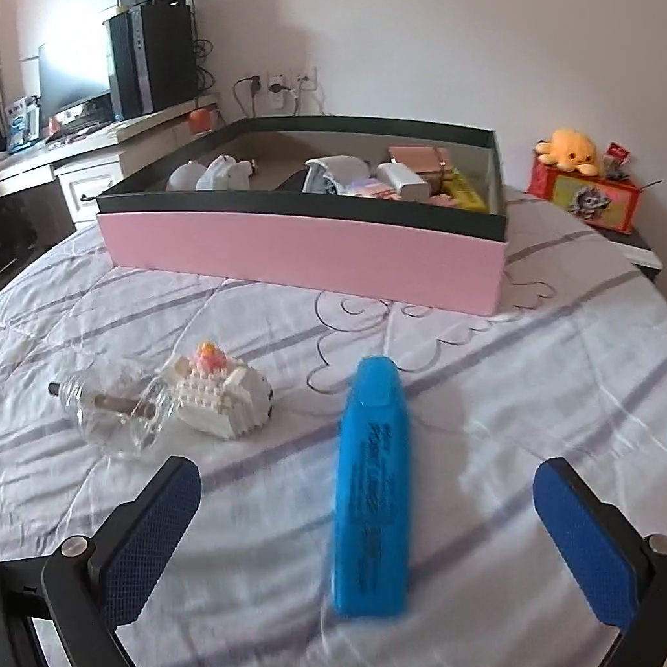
need width of the blue Point Liner highlighter at <373, 482>
Use m. Leave out the unit.
0.024

